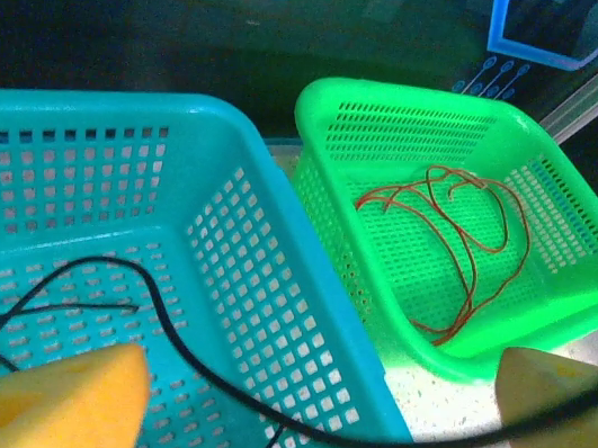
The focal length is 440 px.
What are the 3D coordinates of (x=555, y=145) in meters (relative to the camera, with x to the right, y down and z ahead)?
(0.314, -0.096, 0.519)

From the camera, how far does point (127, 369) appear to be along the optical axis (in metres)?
0.088

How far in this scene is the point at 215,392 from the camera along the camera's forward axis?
11.35 inches

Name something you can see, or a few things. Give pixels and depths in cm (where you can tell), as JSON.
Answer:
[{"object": "green basket", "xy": [404, 127], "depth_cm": 45.4}, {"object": "teal basket", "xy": [292, 267], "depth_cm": 25.6}, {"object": "black cable", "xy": [168, 312]}]

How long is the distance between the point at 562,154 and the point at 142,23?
481 millimetres

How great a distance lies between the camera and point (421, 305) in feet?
1.339

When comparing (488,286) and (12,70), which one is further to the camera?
(488,286)

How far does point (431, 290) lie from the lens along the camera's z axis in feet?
1.390

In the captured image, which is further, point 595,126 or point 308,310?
point 595,126

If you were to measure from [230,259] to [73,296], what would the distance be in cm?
10.1

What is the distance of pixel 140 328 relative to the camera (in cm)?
29.0

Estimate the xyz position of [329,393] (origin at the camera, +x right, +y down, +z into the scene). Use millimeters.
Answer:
(17, 92, 239)

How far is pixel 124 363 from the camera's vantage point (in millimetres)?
87

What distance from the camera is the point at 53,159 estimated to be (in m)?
0.252

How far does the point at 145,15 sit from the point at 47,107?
0.110 metres

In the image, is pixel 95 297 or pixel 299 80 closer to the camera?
pixel 95 297

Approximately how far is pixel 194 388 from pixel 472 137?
42.8cm

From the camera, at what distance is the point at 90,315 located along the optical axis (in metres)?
0.281
